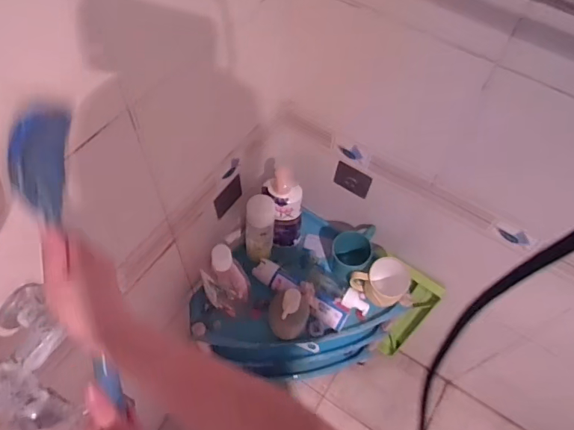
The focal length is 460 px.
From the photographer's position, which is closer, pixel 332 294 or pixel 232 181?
pixel 232 181

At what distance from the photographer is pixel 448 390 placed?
1357 millimetres

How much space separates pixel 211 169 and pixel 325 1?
0.329 meters

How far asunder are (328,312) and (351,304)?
72 mm

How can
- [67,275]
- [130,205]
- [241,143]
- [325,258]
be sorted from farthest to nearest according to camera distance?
1. [325,258]
2. [241,143]
3. [130,205]
4. [67,275]

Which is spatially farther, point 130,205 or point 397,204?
point 397,204

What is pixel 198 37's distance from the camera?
1.897 feet

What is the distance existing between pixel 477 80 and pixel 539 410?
0.991 m

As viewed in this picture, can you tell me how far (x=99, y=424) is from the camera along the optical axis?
16.23 inches

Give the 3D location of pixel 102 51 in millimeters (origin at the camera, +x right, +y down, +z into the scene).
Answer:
(-191, -170, 471)

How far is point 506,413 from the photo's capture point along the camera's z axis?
1.294 m

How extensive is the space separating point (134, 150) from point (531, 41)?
49.7 cm

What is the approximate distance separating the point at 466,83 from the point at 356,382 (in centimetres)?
100.8

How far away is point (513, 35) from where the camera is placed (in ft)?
1.820

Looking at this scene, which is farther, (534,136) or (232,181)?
(232,181)

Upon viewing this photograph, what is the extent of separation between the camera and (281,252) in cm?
103.6

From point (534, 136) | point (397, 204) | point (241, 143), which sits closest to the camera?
point (534, 136)

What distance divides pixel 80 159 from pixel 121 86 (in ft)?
0.310

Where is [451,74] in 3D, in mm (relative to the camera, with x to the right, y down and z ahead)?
(239, -205, 663)

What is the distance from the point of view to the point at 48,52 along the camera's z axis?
418 millimetres

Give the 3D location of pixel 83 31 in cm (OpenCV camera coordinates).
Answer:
(-19.8, -17.9, 44.4)

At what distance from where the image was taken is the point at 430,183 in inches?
32.34

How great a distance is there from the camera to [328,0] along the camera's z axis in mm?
700
